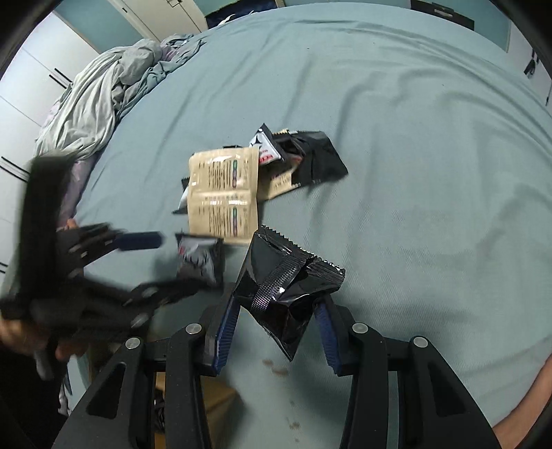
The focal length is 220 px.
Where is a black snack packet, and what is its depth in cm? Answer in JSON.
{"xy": [280, 279], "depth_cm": 9.5}
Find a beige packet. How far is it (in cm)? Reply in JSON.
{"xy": [223, 177], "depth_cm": 19.6}
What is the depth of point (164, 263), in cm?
23.5
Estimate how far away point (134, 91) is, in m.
0.424
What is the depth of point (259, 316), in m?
0.095
